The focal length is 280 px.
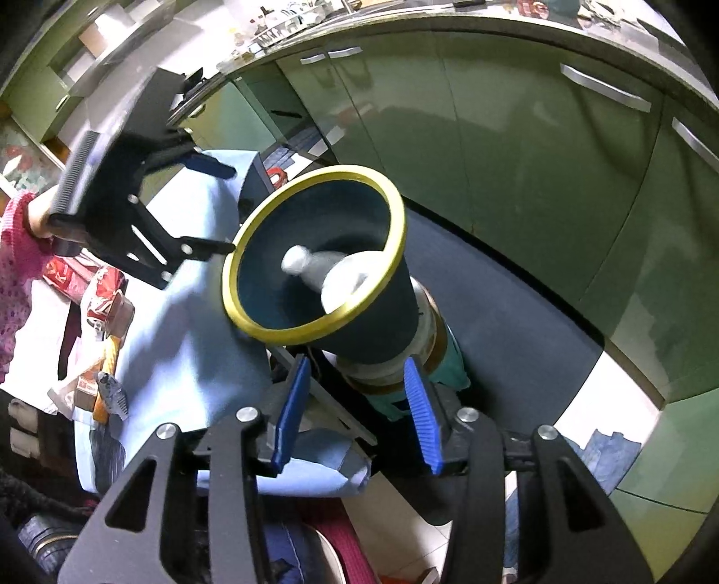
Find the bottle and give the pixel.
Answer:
(315, 270)

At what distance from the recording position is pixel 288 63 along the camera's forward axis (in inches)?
29.72

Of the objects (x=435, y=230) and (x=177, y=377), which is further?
(x=435, y=230)

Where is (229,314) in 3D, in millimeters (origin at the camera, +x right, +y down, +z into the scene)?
(-144, 20, 298)

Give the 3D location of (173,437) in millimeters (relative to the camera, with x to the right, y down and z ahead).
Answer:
(-56, 44, 65)

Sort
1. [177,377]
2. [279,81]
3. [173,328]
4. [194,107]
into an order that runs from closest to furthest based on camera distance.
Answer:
[177,377] < [173,328] < [279,81] < [194,107]

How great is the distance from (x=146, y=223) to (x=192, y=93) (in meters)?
2.162

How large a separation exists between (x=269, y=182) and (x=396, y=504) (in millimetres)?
999

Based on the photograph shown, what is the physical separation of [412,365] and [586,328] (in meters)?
0.946

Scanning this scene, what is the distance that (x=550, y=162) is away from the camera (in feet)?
1.262

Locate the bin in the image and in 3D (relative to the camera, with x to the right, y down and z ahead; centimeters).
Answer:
(364,324), at (1.1, 2.9, 29.4)

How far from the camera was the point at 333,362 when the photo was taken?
0.515m

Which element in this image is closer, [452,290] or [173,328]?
[173,328]

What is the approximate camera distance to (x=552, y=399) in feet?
2.149

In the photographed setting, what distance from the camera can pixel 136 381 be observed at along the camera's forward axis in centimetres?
26.2

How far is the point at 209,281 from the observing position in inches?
11.82

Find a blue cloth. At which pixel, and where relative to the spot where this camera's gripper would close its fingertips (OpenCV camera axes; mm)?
(180, 324), offset (-193, -6, 132)

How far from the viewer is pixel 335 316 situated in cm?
24.0

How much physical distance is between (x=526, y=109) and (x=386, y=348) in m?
0.486

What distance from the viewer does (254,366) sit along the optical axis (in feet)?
0.918
